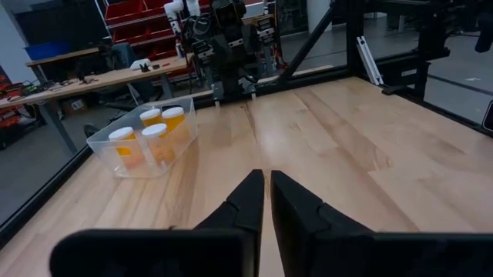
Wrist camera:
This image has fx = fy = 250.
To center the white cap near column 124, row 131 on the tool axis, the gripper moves 24.9 centimeters to the left and 9.1 centimeters down.
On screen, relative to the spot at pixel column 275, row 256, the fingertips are higher.
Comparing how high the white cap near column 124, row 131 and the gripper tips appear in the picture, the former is higher.
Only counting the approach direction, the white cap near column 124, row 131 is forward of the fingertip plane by 35.6 centimeters.
